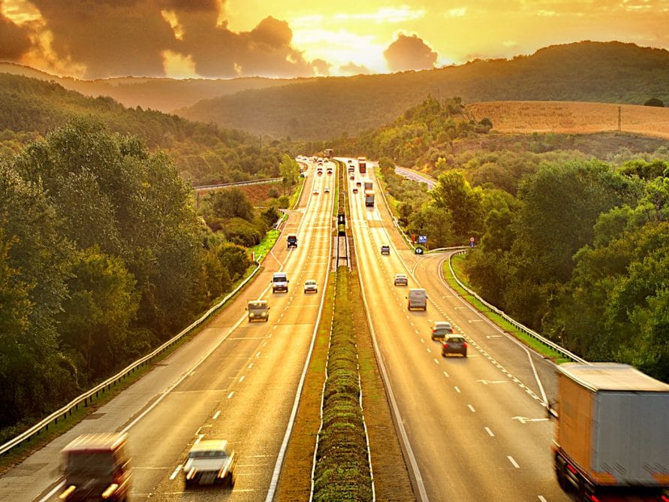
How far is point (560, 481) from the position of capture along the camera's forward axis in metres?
33.3

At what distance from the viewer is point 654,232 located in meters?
69.6

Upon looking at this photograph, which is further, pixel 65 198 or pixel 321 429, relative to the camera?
pixel 65 198

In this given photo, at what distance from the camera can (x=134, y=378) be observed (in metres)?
64.3

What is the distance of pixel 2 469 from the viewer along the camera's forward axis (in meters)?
39.9

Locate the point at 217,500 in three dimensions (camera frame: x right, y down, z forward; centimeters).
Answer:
(-407, 870, 3347)

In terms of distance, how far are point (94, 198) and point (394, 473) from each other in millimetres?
49388

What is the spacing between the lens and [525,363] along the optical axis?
6392 centimetres

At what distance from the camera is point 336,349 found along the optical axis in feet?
219

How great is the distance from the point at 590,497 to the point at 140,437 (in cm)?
2355

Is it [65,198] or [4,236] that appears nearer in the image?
[4,236]

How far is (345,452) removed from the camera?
35921 millimetres

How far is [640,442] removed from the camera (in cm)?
2831

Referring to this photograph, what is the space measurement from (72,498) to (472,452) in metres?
15.9

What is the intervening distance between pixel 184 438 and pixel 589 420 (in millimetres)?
21684

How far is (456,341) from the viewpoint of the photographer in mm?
67408

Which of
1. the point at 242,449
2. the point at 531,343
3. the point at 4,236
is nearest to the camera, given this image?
the point at 242,449

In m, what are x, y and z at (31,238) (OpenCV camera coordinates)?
(-17.47, -0.65, 57.13)

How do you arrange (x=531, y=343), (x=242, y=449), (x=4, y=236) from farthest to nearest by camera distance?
1. (x=531, y=343)
2. (x=4, y=236)
3. (x=242, y=449)

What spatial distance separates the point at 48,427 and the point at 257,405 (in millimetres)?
10729

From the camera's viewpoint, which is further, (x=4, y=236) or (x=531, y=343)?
(x=531, y=343)

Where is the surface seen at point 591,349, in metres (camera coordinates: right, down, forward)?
(18.00, 6.88, 67.30)

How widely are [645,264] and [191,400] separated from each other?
97.3 ft
